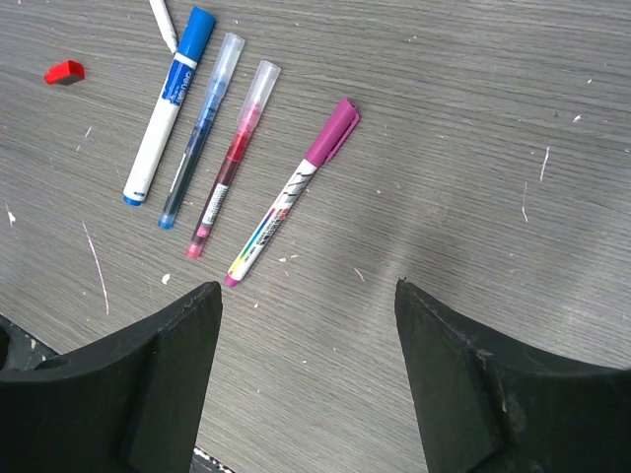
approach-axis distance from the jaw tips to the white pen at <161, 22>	8.1 in
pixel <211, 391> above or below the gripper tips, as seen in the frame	Below
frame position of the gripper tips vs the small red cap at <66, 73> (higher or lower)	Lower
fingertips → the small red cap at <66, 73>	11.1 in
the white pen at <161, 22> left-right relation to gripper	Left
